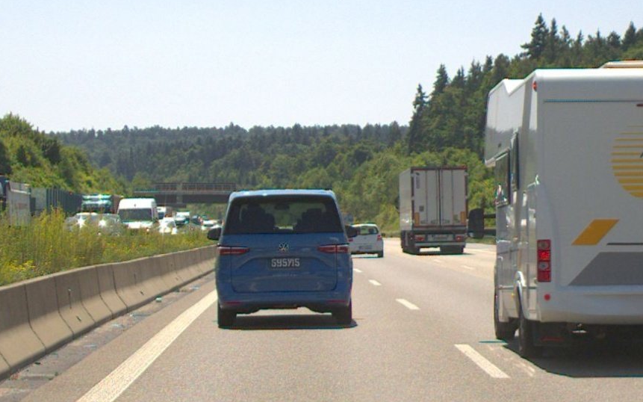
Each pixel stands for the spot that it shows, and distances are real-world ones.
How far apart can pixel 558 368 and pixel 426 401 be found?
4.44 m

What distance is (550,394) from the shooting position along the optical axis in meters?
21.0

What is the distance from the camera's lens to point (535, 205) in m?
28.5

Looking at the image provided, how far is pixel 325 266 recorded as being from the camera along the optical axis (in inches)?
1314

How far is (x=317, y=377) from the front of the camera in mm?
23413

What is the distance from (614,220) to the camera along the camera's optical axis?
23806 millimetres

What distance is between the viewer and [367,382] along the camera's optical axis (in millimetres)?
22639

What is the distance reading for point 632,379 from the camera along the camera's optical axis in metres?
23.0

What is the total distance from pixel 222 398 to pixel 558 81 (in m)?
6.15

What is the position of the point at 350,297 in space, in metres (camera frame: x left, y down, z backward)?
(-0.38, 1.24, -33.11)

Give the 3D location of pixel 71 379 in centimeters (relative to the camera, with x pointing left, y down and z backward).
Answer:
(230, 164, -2356)

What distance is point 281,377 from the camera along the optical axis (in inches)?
923

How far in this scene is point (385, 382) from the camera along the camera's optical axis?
898 inches

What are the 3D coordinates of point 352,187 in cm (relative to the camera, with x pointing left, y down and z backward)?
(-40, -18, -3356)

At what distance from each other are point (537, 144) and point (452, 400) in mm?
7883
